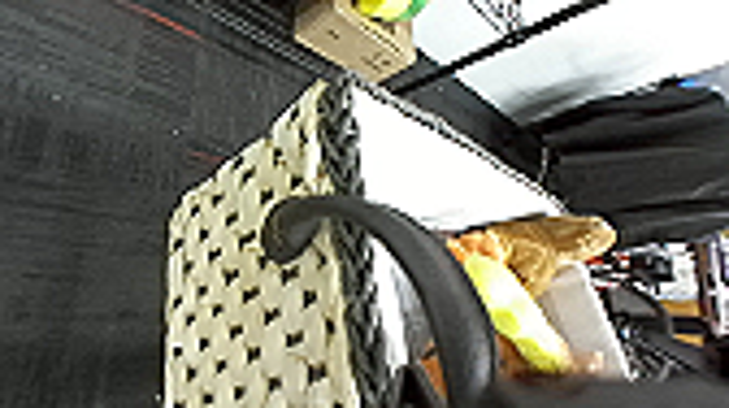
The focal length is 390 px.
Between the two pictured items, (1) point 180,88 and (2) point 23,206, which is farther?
(1) point 180,88

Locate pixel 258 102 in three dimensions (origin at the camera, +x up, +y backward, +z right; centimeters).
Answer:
(30.5, -105.0, -27.3)

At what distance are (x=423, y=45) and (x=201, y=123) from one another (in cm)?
93.2

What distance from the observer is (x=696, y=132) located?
1.294m

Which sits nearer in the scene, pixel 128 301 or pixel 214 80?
pixel 128 301

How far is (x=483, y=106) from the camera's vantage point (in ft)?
6.118

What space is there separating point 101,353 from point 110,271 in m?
0.150

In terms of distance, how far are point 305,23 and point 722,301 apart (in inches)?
72.97

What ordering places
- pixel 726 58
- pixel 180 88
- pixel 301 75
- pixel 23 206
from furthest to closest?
1. pixel 726 58
2. pixel 301 75
3. pixel 180 88
4. pixel 23 206

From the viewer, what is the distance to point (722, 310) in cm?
150.4

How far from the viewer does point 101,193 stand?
2.452 feet

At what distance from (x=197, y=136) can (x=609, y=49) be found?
1.520 m

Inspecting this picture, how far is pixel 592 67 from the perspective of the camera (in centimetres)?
158.2

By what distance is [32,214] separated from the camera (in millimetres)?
666

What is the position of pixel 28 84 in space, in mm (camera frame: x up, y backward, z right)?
(233, -689, -591)

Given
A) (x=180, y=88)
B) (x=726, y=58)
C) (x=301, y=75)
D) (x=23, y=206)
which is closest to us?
(x=23, y=206)

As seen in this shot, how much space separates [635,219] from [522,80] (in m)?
0.735

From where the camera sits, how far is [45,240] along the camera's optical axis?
67.3 cm

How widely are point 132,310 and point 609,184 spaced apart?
59.75 inches

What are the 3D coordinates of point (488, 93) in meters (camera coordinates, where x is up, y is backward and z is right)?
(0.559, -1.784, 0.592)

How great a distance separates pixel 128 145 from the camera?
2.610 ft

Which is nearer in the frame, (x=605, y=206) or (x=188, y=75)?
(x=188, y=75)

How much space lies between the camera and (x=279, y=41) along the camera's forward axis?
89.4 centimetres
